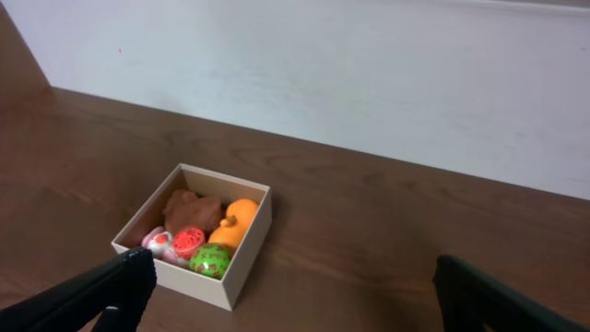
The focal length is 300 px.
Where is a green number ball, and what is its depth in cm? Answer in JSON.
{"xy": [209, 261], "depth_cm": 43.1}
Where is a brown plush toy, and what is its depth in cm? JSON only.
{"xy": [194, 211], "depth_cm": 51.1}
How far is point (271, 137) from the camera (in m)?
0.798
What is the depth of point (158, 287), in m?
0.497
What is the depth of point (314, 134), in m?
0.767
